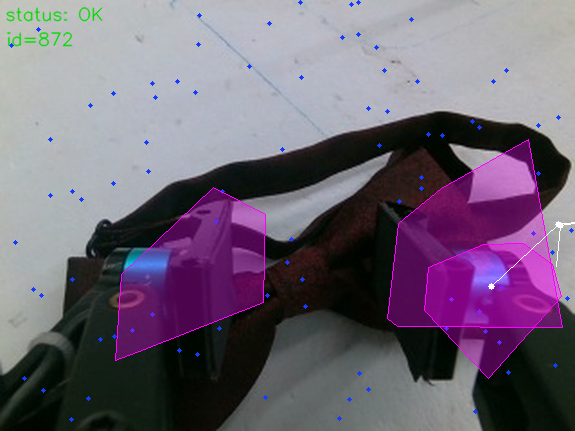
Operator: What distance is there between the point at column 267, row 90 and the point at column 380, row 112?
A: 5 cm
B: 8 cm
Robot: A
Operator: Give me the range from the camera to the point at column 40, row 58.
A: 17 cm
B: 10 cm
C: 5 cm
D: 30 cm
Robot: A
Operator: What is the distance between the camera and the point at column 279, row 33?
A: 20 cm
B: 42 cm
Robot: A
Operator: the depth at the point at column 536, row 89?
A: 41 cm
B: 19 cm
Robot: B
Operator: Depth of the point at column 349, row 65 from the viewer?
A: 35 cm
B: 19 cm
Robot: B
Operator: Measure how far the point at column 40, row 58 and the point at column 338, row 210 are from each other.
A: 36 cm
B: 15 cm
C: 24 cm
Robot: B
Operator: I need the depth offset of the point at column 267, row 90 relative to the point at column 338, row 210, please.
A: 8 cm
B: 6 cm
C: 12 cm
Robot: B
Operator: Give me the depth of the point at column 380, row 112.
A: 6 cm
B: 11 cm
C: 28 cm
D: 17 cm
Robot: D
